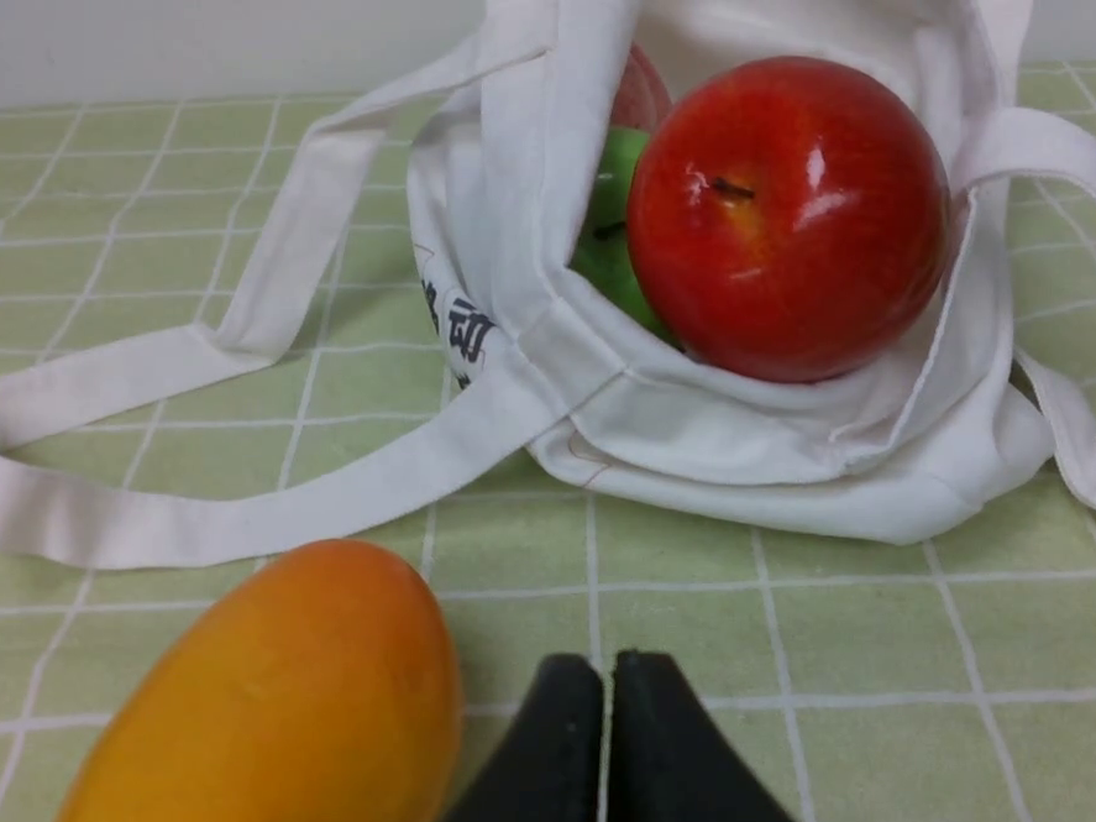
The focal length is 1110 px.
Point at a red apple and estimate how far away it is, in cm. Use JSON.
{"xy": [790, 202], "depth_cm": 26.1}
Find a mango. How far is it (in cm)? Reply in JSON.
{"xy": [267, 768], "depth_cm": 20.1}
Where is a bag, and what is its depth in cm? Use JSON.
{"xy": [871, 455], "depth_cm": 28.1}
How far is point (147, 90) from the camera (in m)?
0.54
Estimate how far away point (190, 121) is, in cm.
52.5
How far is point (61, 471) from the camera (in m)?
0.35
